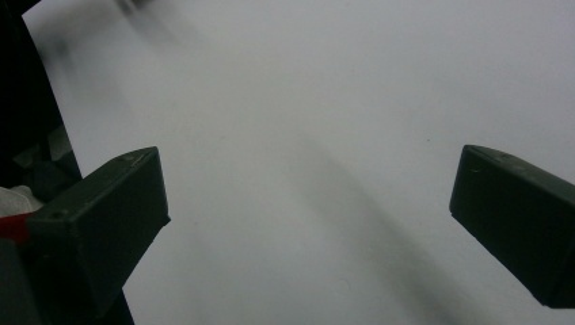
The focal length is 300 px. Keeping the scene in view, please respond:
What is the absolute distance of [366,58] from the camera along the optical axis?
0.202 m

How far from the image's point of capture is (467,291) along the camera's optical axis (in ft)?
0.405

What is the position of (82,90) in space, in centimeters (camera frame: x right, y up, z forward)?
(-20.7, 7.3, 29.5)

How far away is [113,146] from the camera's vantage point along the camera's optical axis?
0.239 m

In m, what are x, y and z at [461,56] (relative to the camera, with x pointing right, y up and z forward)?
(0.108, 0.065, 0.180)

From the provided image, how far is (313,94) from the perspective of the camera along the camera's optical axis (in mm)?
201

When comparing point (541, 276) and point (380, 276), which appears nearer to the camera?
point (541, 276)

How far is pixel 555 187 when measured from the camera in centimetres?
6.4

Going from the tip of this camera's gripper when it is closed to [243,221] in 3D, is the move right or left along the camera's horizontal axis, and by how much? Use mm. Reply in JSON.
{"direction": "left", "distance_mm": 34}

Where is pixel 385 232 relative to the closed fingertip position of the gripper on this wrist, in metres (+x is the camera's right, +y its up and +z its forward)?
(0.040, -0.028, 0.033)

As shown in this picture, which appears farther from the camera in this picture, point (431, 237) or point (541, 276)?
point (431, 237)

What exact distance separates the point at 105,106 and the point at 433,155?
0.274 meters

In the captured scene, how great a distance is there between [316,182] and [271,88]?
85 mm

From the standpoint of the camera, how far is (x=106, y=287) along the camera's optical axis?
0.204 ft

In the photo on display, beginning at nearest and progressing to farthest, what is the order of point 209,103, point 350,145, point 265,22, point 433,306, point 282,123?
point 433,306 → point 350,145 → point 282,123 → point 209,103 → point 265,22

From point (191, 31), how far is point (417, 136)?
0.756 ft

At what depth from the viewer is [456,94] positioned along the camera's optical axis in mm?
169

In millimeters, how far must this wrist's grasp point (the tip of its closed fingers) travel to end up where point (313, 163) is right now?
64

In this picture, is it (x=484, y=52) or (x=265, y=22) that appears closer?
(x=484, y=52)

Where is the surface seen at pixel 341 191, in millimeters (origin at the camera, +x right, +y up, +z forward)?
(30, -16, 162)

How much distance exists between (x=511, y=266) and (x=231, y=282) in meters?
0.126

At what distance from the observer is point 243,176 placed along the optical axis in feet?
0.611

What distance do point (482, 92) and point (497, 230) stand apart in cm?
12.0

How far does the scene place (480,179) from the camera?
0.079 m

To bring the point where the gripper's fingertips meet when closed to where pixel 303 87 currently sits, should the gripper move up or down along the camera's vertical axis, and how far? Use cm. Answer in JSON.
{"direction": "up", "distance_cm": 5.9}

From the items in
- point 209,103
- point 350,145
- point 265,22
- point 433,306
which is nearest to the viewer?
point 433,306

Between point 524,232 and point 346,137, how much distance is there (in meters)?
0.116
